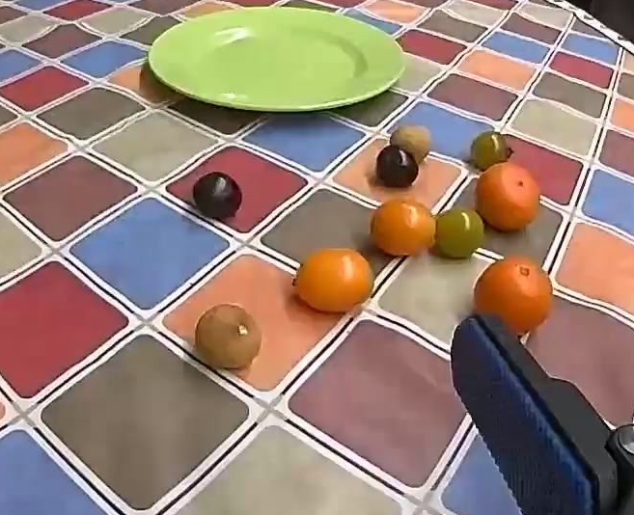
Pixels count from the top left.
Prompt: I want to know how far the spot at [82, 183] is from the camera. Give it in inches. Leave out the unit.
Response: 14.2

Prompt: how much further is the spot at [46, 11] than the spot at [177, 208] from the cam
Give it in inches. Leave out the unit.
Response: 10.4

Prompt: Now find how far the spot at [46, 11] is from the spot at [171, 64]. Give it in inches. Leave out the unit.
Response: 11.0

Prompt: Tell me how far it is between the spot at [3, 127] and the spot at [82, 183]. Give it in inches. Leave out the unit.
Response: 4.5

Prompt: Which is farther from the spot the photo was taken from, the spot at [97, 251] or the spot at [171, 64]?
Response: spot at [171, 64]

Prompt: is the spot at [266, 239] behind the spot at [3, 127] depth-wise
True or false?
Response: false

